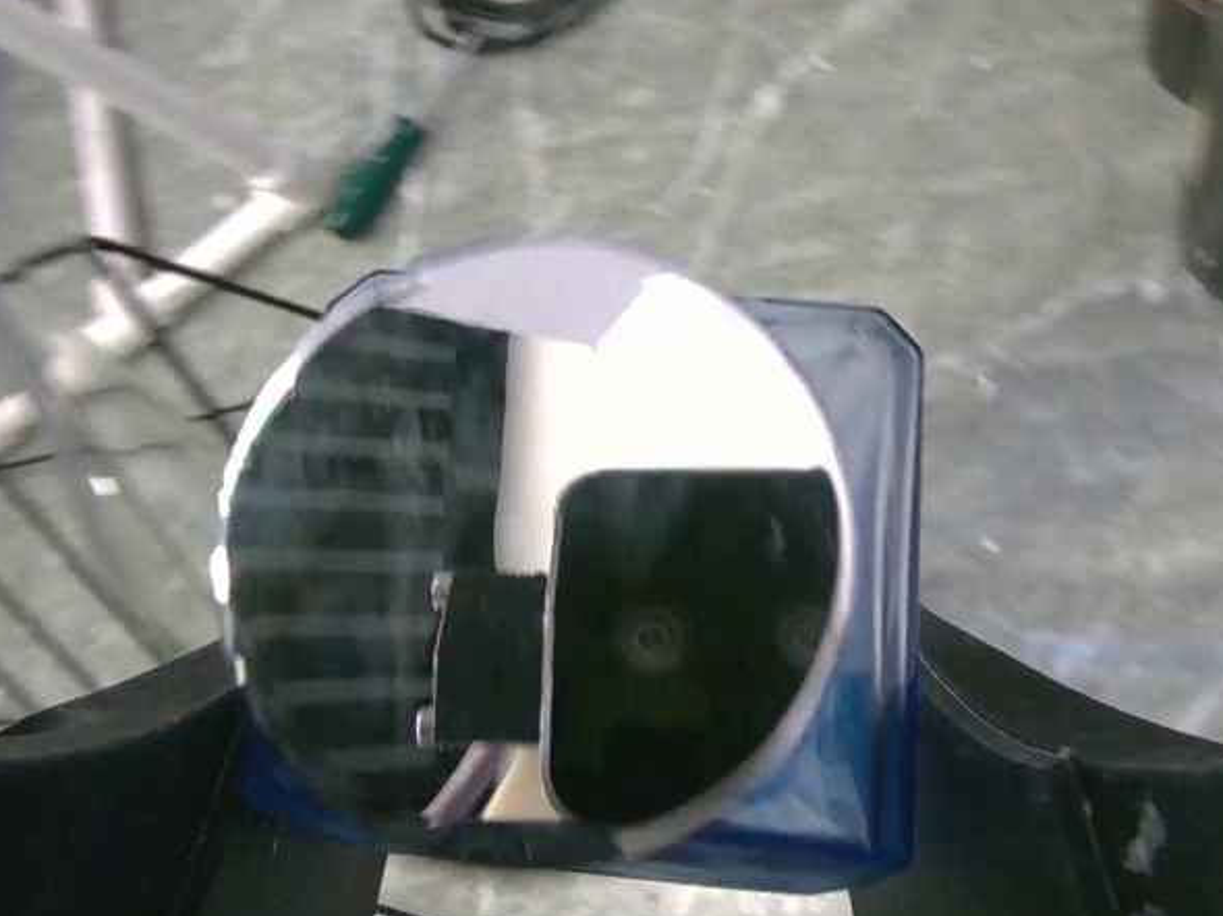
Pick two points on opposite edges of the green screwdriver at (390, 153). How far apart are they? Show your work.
Actual span ≈ 14.5 cm
Endpoints: (336, 235), (465, 41)
Span in pixels = sqrt((465 - 336)^2 + (235 - 41)^2) = 233 px
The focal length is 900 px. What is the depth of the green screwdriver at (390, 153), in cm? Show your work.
Depth = focal length * actual span / span in pixels = 900 * 14.5 / 233 = 56.0 cm
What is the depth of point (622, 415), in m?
0.086
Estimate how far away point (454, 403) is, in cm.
8.8
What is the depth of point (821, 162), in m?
0.440
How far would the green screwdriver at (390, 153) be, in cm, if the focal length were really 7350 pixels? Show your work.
Depth = focal length * actual span / span in pixels = 7350 * 14.5 / 233 = 457.4 cm
